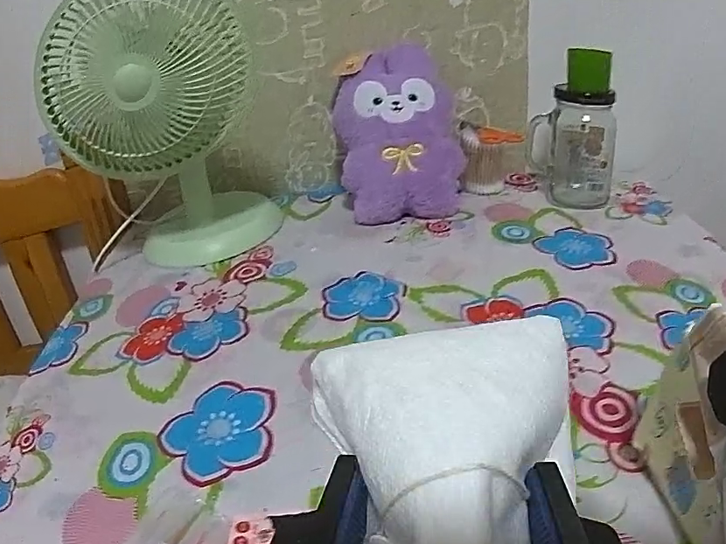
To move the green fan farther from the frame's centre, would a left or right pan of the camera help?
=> Right.
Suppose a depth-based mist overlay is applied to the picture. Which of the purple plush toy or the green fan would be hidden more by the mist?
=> The purple plush toy.
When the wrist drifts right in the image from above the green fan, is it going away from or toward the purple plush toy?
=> Toward.
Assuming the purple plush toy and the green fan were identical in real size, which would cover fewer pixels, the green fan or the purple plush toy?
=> The purple plush toy.
